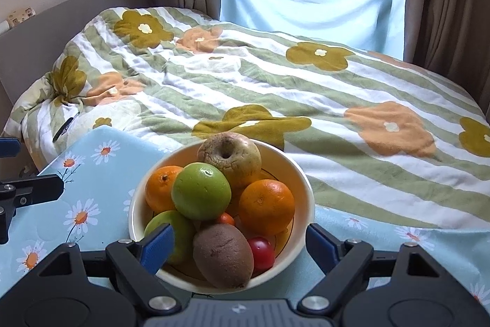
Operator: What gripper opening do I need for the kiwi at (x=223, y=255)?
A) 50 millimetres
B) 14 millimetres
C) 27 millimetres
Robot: A)
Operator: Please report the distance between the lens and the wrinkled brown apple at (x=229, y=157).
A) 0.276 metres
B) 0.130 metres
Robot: A)
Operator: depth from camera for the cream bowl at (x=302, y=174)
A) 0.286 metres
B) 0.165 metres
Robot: A)
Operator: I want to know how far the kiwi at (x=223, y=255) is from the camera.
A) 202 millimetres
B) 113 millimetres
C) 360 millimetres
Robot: A)
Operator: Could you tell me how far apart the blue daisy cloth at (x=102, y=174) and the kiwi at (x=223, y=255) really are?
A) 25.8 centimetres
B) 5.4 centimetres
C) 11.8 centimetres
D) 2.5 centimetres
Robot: A)
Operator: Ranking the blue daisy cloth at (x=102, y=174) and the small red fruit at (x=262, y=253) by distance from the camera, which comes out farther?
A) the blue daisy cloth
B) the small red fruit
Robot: A)
